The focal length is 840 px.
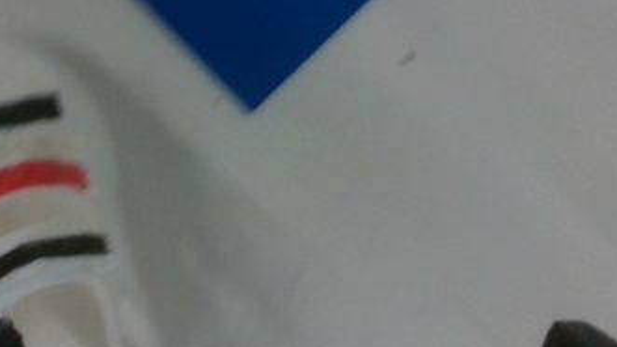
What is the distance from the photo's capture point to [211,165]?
274mm

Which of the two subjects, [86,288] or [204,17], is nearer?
[86,288]

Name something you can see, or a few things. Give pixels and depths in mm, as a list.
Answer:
- shoe (25, 247): 212 mm

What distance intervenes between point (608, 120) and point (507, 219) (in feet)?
0.161

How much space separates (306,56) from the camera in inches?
11.01

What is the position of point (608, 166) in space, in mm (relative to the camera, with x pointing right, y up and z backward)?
(102, 2, -300)

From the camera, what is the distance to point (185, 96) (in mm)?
272

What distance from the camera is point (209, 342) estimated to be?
274mm

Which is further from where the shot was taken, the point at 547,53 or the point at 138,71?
the point at 547,53

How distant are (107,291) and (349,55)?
0.113 m

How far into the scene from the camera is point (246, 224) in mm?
276

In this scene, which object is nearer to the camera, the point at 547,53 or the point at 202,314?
the point at 202,314

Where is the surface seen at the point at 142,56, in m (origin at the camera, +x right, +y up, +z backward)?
(-0.054, 0.038, -0.269)

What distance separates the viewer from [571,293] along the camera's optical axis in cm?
29.7

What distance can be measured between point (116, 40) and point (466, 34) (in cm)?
11.7

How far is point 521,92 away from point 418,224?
57mm

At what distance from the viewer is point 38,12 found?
0.858ft

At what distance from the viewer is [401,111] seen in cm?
28.6
